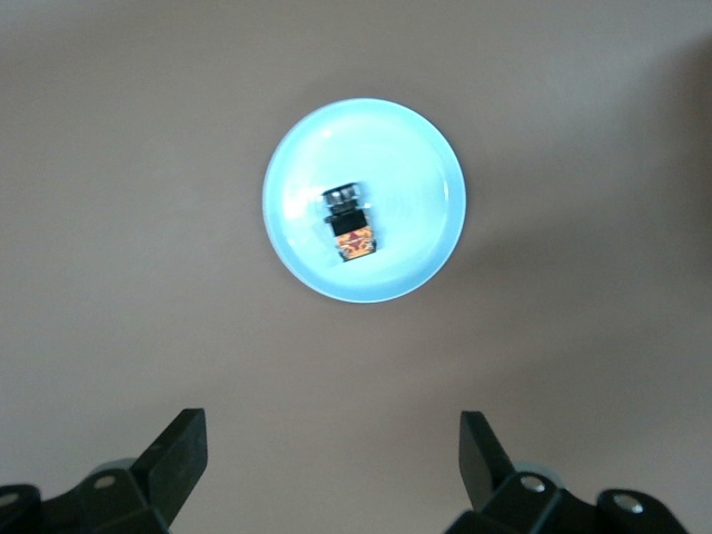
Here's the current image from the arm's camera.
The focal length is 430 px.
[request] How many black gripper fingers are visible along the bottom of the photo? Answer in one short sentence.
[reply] There are two black gripper fingers.
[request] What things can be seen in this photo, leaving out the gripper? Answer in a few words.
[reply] A light blue plate and a small black, clear and orange object.
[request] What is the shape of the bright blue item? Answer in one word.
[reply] Round
[request] Which sits closer to the camera, the plate at [416, 189] or the point at [613, 511], in this frame?
[reply] The point at [613, 511] is nearer the lens.
[request] I'm wondering how far the plate at [416, 189] is from the switch at [350, 227]. [cm]
[reply] Roughly 7.5 centimeters in a straight line.
[request] Along the viewing direction, how far away is the point at [73, 422], in cm?
[reply] 46.0 centimeters or so.
